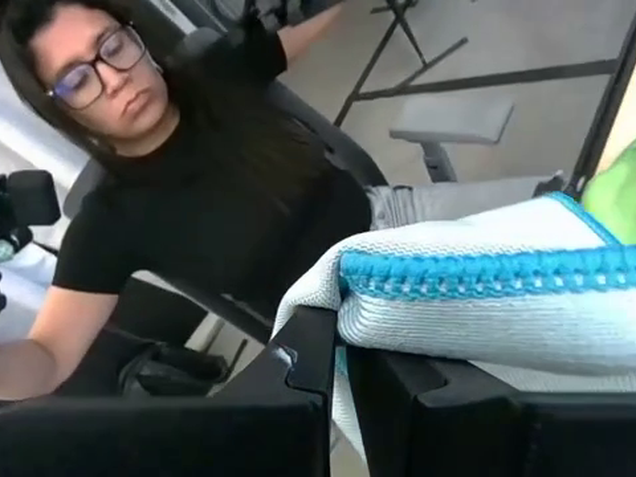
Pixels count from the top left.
**distance from camera to point x=261, y=210?**
around 62 centimetres

**depth of point x=530, y=326**
around 7 centimetres

**How far away does point x=484, y=52 sit from the point where this was shot?**
around 206 centimetres

**Kindly provide the distance between point x=484, y=52 and point x=530, y=326.**
around 231 centimetres

**closest to cam between point x=492, y=69 and point x=465, y=374?**
point x=465, y=374

**How much distance separates the camera from point x=386, y=88?**
around 245 centimetres

**So how far is point x=492, y=69 from point x=261, y=210?**
around 175 centimetres

